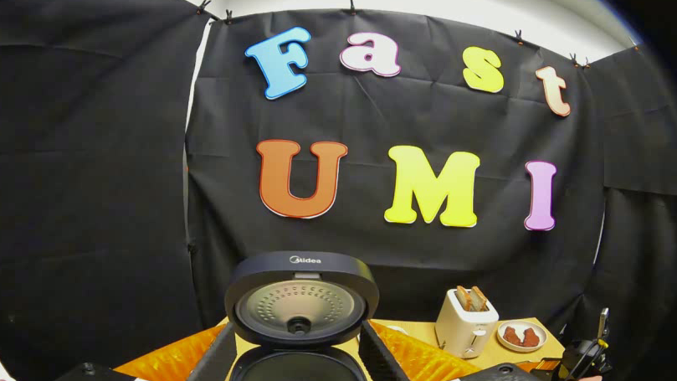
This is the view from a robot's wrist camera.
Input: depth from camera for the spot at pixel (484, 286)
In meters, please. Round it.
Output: 0.84 meters.
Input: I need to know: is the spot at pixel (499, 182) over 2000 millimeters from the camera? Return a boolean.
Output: False
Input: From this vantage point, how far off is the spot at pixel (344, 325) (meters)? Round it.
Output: I'd estimate 0.39 meters.
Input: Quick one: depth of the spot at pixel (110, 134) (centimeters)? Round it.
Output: Around 58 centimeters.
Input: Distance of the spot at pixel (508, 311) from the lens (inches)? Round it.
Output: Around 31 inches.
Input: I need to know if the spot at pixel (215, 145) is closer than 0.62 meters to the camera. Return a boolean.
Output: False
